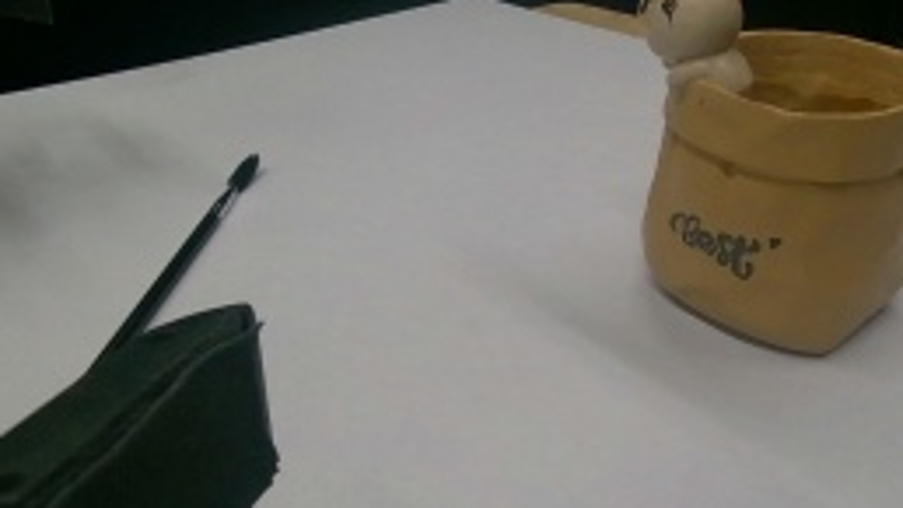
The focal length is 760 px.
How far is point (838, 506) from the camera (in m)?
0.18
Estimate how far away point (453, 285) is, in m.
0.27
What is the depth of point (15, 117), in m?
0.44
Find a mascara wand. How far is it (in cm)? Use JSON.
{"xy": [155, 296], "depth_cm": 26.9}
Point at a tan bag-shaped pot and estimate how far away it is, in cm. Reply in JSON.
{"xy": [796, 159], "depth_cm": 19.7}
